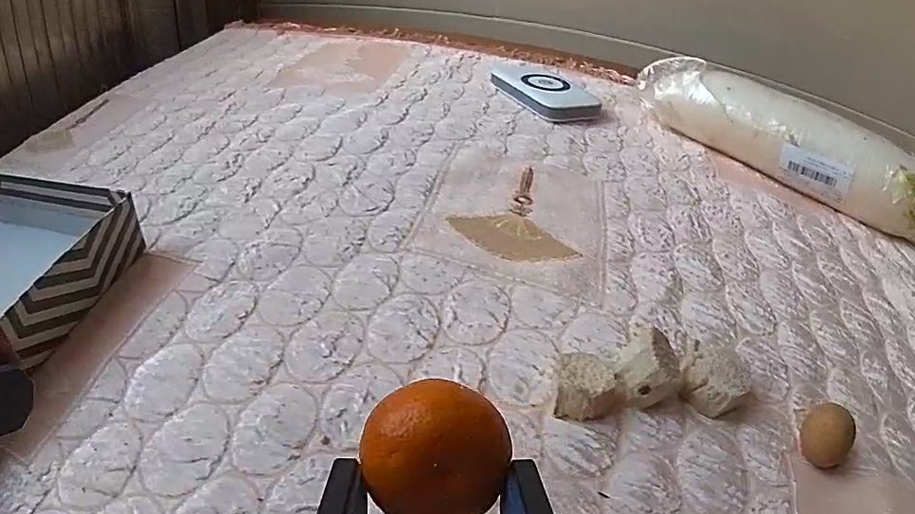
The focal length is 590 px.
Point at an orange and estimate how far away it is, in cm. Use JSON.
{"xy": [436, 446], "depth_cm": 10.8}
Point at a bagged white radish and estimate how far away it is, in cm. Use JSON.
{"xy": [778, 134], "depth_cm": 36.0}
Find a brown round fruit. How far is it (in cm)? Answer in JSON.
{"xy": [825, 437], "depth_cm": 19.8}
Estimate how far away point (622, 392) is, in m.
0.226
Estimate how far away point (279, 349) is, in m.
0.245
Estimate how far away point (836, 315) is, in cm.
28.1
